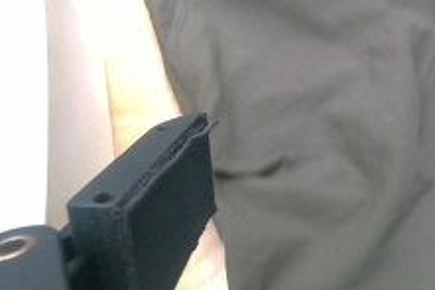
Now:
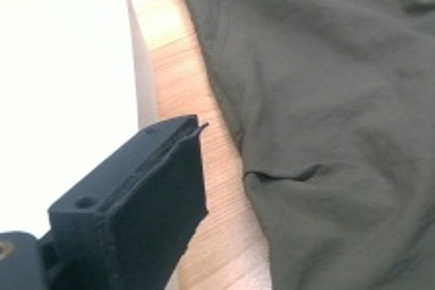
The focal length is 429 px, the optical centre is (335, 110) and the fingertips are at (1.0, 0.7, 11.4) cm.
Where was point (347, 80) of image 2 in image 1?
[314, 63]
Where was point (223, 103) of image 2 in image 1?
[180, 96]
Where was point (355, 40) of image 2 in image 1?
[322, 19]
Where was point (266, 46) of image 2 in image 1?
[226, 31]
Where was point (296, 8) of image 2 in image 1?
out of view
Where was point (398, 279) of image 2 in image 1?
[372, 278]
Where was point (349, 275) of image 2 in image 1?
[317, 277]
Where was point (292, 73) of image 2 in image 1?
[255, 59]
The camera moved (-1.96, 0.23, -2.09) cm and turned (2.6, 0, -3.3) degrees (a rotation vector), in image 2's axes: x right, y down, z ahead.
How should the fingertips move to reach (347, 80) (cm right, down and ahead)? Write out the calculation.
Match in image 1: (314, 63)
Lens distortion: small
Without the rotation = (314, 63) rotated by (-2.6, 0, 3.3) degrees = (316, 81)
Shift in x = 316 - 347 = -31 px
Pixels from centre = 316 - 335 = -19 px
Depth = (focal length * move right - pixels from centre * move ahead) / shift = (429 * (-1.96) - (-19) * (-2.09)) / (-31) = (-840.84 - 39.71) / (-31) = -880.55 / (-31) = 28.4 cm
Right of the camera = (x - centre x) * depth / focal length = (347 - 335) * 28.4 / 429 = 0.8 cm
Down from the camera = (y - centre y) * depth / focal length = (80 - 110) * 28.4 / 429 = -2.0 cm
From the fingertips = (right, down, depth) - fingertips = (0.8, -2.0, 28.4) - (1.0, 0.7, 11.4) = (-0.2, -2.7, 17.0) cm
Between the fingers? no
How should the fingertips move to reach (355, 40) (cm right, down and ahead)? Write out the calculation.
Match in image 1: (322, 19)
Lens distortion: small
Without the rotation = (322, 19) rotated by (-2.6, 0, 3.3) degrees = (327, 39)
Shift in x = 327 - 355 = -28 px
Pixels from centre = 327 - 335 = -8 px
Depth = (focal length * move right - pixels from centre * move ahead) / shift = (429 * (-1.96) - (-8) * (-2.09)) / (-28) = (-840.84 - 16.72) / (-28) = -857.56 / (-28) = 30.6 cm
Right of the camera = (x - centre x) * depth / focal length = (355 - 335) * 30.6 / 429 = 1.4 cm
Down from the camera = (y - centre y) * depth / focal length = (40 - 110) * 30.6 / 429 = -5.0 cm
From the fingertips = (right, down, depth) - fingertips = (1.4, -5.0, 30.6) - (1.0, 0.7, 11.4) = (0.4, -5.7, 19.2) cm
Between the fingers? no
